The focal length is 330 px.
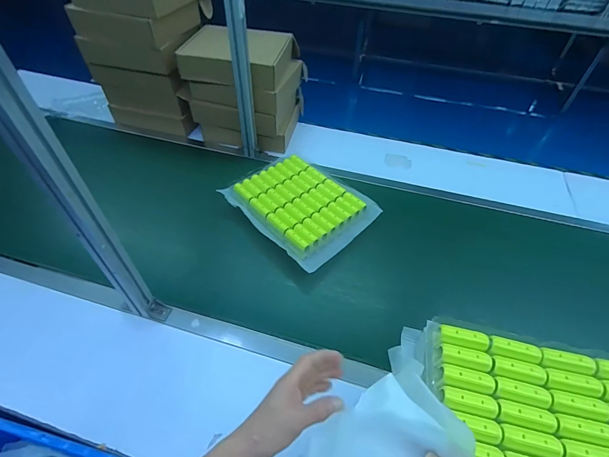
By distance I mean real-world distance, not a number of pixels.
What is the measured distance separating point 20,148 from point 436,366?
2.199ft

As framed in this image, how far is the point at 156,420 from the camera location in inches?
31.94

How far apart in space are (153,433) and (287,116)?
3.496 ft

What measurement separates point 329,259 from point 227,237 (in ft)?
0.997

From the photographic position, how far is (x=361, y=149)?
4.175 feet

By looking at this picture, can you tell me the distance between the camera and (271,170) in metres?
1.064

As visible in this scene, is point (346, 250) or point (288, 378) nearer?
point (288, 378)

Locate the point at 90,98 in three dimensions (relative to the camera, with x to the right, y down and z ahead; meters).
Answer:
(-0.904, -0.550, 1.400)

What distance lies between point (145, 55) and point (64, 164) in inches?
39.05

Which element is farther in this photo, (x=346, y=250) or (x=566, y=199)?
(x=566, y=199)

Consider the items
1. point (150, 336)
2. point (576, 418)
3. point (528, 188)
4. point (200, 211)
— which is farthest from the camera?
point (528, 188)

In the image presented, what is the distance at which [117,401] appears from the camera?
2.597 feet

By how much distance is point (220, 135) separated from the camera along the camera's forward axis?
1.324 meters

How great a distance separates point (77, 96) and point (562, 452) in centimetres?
183.0

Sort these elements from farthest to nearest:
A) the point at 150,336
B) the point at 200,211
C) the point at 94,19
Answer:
1. the point at 94,19
2. the point at 200,211
3. the point at 150,336

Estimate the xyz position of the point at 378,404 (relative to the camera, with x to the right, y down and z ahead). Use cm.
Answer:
(6.9, 16.4, 30.8)

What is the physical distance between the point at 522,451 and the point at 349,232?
0.595m

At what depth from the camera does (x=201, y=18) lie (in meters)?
1.189

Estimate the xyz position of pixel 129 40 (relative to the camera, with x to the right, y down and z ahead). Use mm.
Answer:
(-631, -676, 1195)

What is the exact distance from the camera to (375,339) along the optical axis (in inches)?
32.00

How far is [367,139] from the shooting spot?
1.263 metres

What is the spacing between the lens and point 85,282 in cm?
87.5

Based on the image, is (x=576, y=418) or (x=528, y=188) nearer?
(x=576, y=418)
